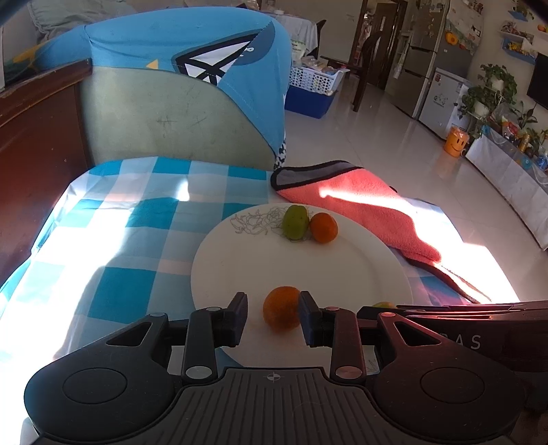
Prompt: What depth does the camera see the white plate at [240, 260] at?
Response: About 23.2 centimeters

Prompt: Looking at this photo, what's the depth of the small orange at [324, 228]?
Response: About 25.3 centimeters

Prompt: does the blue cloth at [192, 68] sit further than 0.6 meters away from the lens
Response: No

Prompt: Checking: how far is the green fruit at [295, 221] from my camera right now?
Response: About 25.4 centimeters

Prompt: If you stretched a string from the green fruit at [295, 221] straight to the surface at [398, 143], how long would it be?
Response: About 176.1 centimeters

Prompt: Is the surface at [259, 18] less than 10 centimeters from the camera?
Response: No

